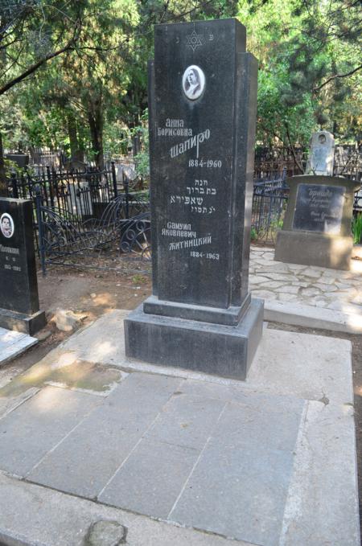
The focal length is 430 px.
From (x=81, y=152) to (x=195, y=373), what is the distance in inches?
712

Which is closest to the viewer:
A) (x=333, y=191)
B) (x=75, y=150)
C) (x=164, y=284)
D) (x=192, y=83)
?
(x=192, y=83)

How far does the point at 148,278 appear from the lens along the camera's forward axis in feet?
22.1

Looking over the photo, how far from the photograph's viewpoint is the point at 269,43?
56.2 feet

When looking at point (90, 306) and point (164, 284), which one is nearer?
point (164, 284)

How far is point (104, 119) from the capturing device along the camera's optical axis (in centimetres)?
1742

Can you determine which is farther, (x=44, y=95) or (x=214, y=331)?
(x=44, y=95)

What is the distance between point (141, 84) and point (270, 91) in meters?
5.60

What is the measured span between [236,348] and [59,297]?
10.7ft

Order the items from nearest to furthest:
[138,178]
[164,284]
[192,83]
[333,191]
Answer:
[192,83] → [164,284] → [333,191] → [138,178]

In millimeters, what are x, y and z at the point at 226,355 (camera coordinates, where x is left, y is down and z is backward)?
(-381, 694, -3578)

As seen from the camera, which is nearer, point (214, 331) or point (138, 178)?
point (214, 331)

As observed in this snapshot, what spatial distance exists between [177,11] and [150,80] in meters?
7.22

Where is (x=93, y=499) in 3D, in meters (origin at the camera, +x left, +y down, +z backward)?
(0.50, 1.30, -2.45)

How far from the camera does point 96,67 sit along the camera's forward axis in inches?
336

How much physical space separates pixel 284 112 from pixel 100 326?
11954 mm

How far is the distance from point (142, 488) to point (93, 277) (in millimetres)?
4717

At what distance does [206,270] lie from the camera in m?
3.68

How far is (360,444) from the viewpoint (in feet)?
9.87

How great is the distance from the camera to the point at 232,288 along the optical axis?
3.67m

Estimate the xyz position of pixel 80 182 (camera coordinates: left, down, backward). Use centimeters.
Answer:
(248, -223, -1057)

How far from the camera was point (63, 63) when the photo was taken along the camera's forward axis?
31.2 ft

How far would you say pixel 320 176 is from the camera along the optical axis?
22.2 ft
